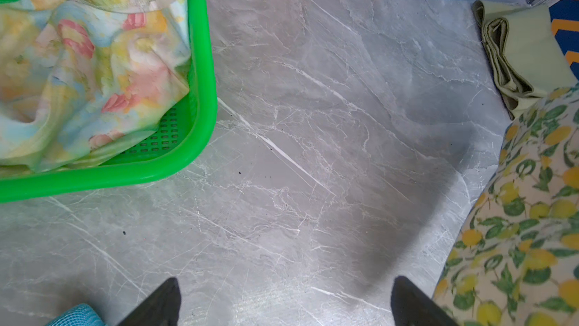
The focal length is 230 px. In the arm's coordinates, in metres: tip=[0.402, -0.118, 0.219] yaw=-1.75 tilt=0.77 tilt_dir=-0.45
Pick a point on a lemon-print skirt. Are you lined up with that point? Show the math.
Lemon-print skirt: at (565, 167)
Going straight down, the gripper lands at: (247, 248)
Gap right in the picture ≈ 0.211 m
Gap up in the picture ≈ 0.061 m
Picture right, in the arm's axes = (cos(yaw), sin(yaw)) = (cos(-1.75), sin(-1.75)) = (-0.178, -0.984)
Picture up, in the arm's axes = (-sin(yaw), cos(yaw)) = (0.984, -0.178)
Move = gap right × picture right + gap up × picture up = 0.211 × (-0.178, -0.984) + 0.061 × (0.984, -0.178) = (0.022, -0.218) m
Target = tip + move = (0.402, -0.118) + (0.022, -0.218) = (0.424, -0.336) m
Distance to move = √(0.022² + (-0.218)²) = 0.219 m
Lined up (within 0.02 m)? 0.219 ≥ 0.02, so no
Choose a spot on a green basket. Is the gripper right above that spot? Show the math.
Green basket: at (181, 125)
Going straight down, the gripper lands at: (247, 248)
Gap right in the picture ≈ -0.087 m
Gap up in the picture ≈ 0.138 m
Picture right, in the arm's axes = (cos(yaw), sin(yaw)) = (cos(-1.75), sin(-1.75)) = (-0.178, -0.984)
Picture up, in the arm's axes = (-sin(yaw), cos(yaw)) = (0.984, -0.178)
Move = gap right × picture right + gap up × picture up = -0.087 × (-0.178, -0.984) + 0.138 × (0.984, -0.178) = (0.151, 0.061) m
Target = tip + move = (0.402, -0.118) + (0.151, 0.061) = (0.553, -0.057) m
Distance to move = √(0.151² + 0.061²) = 0.163 m
Lined up (within 0.02 m)? 0.163 ≥ 0.02, so no
